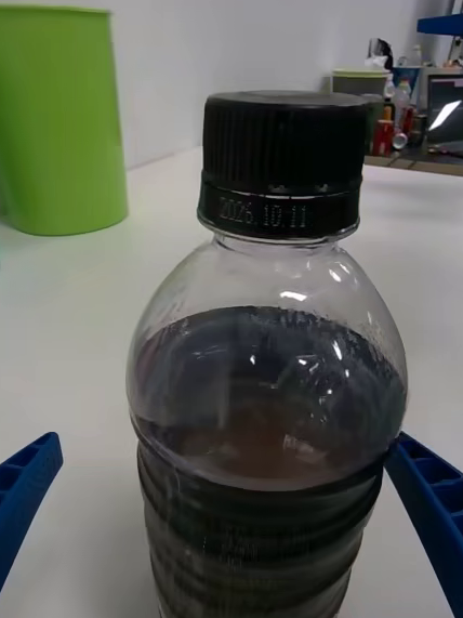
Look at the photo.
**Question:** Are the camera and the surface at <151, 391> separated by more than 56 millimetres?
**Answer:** Yes.

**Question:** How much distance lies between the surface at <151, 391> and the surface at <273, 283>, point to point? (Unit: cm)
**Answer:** 3.5 centimetres.

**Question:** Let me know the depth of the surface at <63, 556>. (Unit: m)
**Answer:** 0.182 metres.

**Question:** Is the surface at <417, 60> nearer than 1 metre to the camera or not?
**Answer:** No.

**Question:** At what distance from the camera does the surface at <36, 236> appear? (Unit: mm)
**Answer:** 503 millimetres.

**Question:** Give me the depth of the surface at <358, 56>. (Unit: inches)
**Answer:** 71.0 inches.

